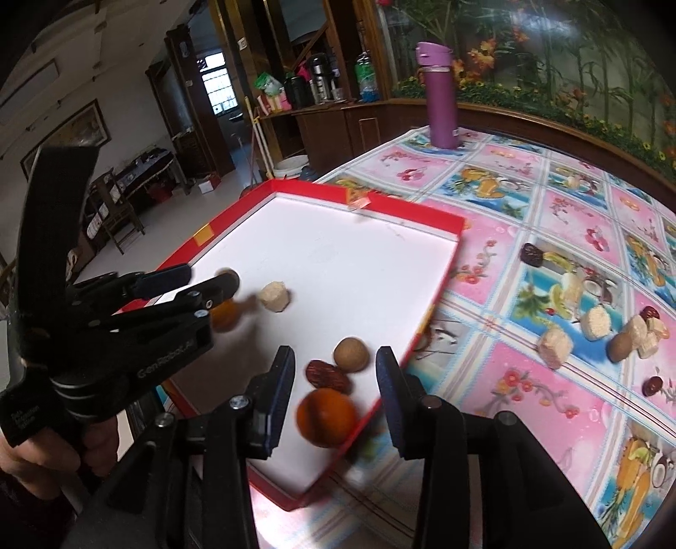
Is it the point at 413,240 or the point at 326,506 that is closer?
the point at 326,506

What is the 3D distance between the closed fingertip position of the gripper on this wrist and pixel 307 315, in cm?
7.6

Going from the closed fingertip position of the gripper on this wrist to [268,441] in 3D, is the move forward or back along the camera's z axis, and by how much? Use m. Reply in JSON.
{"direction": "back", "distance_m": 0.065}

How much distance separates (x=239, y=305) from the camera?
0.721 ft

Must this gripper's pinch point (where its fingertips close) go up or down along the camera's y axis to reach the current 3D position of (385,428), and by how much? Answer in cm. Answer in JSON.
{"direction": "down", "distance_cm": 4.9}

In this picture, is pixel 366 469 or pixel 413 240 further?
pixel 413 240

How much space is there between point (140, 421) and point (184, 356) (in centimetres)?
14.2

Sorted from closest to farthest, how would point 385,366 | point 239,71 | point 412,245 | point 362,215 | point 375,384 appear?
point 385,366
point 375,384
point 412,245
point 362,215
point 239,71

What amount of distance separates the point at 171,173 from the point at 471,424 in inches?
174.21

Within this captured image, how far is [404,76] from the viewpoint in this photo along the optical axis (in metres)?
1.040

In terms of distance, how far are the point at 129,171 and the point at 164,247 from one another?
5.821 ft

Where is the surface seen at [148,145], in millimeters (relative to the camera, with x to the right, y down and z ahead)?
(-3286, -2479, 3201)

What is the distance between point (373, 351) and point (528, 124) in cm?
124.0

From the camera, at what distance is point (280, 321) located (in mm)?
201

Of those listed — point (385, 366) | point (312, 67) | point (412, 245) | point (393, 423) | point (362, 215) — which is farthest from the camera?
point (312, 67)

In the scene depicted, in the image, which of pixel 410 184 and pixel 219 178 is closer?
pixel 410 184

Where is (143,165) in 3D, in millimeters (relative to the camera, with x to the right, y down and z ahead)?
(-2594, -1626, 2524)

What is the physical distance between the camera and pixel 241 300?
22.4 centimetres

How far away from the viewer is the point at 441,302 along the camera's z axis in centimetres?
19.2

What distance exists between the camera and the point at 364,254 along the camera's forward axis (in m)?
0.240

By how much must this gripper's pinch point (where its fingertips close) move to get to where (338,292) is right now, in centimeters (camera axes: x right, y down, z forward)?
(0.2, -3.1, 8.3)

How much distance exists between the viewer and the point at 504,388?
5.23 inches

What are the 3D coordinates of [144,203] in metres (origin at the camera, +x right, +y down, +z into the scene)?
(-2.921, -1.261, 3.055)

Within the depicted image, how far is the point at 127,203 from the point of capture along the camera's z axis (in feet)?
7.801

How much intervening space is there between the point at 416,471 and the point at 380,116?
5.046ft

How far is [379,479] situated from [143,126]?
527.1 cm

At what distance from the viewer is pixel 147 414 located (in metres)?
0.156
